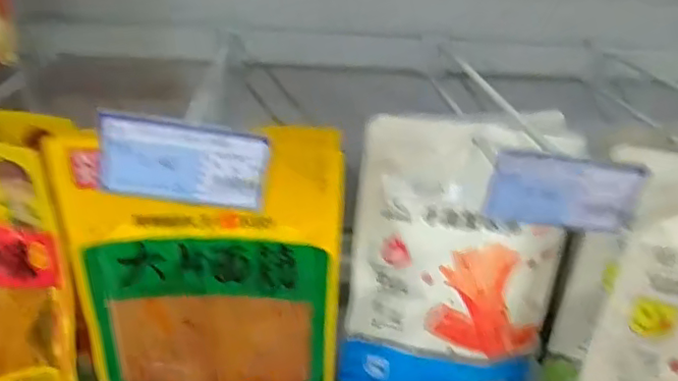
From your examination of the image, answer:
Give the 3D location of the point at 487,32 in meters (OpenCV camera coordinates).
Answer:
(0.160, -0.170, 0.663)

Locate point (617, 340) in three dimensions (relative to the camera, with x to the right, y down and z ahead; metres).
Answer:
(0.207, 0.112, 0.447)

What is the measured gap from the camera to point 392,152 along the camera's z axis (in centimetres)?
47.3

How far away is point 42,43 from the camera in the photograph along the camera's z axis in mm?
608

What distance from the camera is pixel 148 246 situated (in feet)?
1.426

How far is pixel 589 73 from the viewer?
65.2 cm

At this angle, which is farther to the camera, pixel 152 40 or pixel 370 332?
pixel 152 40

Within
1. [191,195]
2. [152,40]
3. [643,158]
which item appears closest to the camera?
[191,195]

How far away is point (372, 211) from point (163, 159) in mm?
222

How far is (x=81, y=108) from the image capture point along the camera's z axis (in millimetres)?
664

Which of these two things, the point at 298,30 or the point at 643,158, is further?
the point at 298,30

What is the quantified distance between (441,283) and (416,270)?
2.3cm

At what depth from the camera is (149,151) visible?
0.970 feet

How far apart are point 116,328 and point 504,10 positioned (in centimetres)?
50.3

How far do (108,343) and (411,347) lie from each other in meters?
0.248

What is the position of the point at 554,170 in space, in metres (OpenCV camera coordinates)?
(0.112, -0.010, 0.317)

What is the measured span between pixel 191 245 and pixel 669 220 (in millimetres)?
329

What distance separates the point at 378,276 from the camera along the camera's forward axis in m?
0.505

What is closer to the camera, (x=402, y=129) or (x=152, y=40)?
(x=402, y=129)

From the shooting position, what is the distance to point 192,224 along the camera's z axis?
0.431 meters

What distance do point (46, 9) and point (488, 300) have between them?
0.494 m

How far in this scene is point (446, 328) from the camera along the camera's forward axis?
50.2cm

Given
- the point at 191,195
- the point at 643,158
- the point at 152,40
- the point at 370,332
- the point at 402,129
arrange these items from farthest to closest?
1. the point at 152,40
2. the point at 370,332
3. the point at 402,129
4. the point at 643,158
5. the point at 191,195
